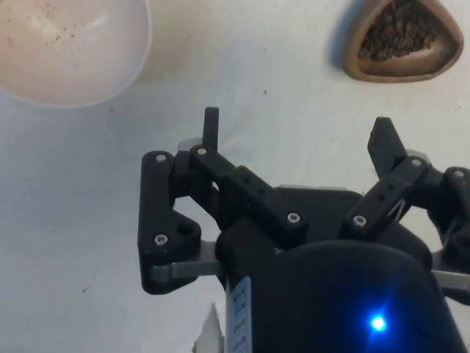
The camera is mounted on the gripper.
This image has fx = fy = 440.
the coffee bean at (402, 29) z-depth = 338 mm
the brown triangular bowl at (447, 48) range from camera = 348 mm
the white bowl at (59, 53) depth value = 320 mm
